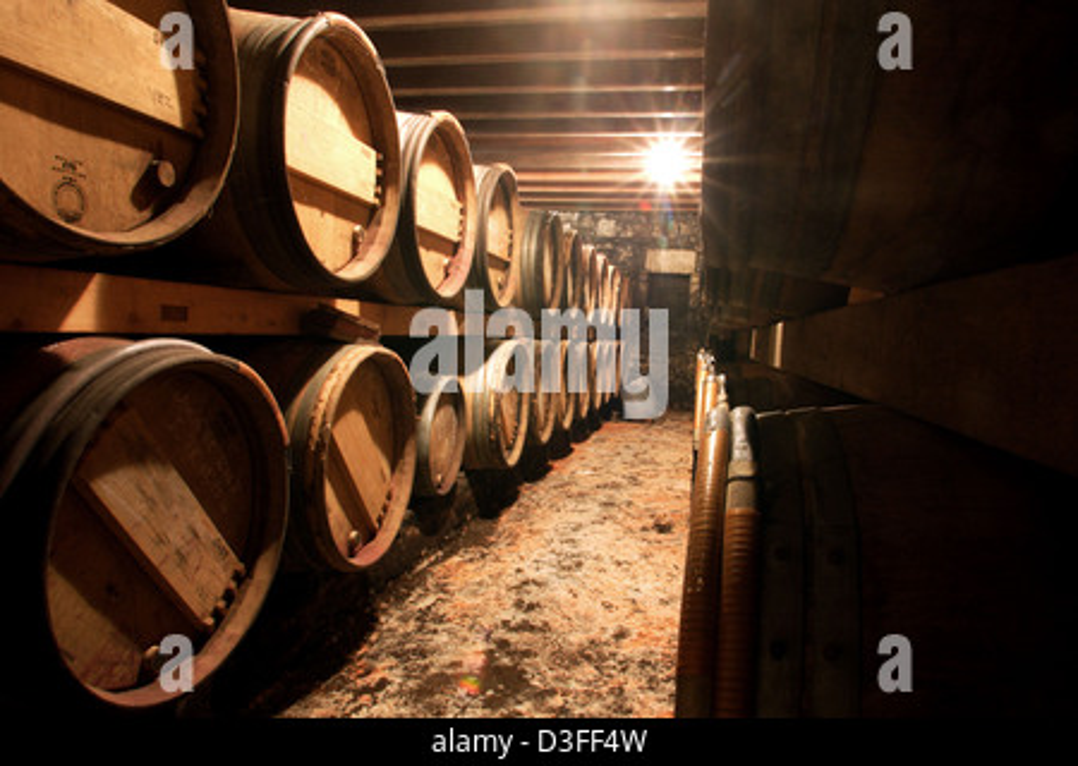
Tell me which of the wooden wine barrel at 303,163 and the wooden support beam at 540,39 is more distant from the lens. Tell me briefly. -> That's the wooden support beam.
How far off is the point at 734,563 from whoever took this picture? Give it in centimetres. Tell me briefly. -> Close to 90.1 centimeters.
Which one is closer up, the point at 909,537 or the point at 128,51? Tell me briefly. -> It looks like the point at 909,537 is nearer.
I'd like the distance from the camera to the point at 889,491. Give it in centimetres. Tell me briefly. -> Approximately 89.6 centimeters.
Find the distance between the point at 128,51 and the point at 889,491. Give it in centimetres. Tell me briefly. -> Straight line: 136.5 centimeters.
